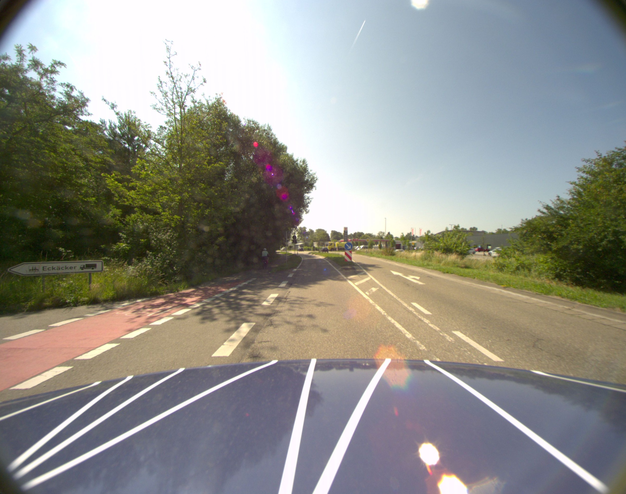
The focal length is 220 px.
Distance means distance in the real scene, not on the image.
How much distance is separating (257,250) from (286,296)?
15.7 meters

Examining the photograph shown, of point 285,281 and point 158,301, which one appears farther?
point 285,281

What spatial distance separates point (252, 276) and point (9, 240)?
12175 mm

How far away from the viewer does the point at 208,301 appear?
24.4 ft

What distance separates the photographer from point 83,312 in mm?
6323

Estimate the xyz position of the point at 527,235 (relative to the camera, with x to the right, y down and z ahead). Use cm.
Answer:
(773, -52, 799)

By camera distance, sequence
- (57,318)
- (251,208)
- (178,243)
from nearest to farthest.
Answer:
(57,318)
(178,243)
(251,208)

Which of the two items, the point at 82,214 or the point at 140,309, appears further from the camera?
the point at 82,214

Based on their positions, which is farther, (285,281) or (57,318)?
(285,281)

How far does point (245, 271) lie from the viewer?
1736cm

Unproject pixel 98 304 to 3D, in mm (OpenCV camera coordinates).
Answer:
(-6674, 1701, 6796)

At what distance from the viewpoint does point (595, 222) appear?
6.91 meters

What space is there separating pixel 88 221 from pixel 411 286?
18.9m

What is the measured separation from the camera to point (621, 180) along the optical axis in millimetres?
6525

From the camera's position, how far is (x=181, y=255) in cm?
1141

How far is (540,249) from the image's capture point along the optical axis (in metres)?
7.33

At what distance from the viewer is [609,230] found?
21.2 ft

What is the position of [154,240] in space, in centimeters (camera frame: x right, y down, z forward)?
(-850, -45, 1173)

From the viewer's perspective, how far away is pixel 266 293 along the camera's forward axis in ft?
27.5

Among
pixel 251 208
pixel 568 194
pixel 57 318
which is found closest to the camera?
pixel 57 318

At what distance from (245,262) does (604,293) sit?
2259cm

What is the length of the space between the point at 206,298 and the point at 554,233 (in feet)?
39.7

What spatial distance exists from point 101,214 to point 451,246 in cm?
2763
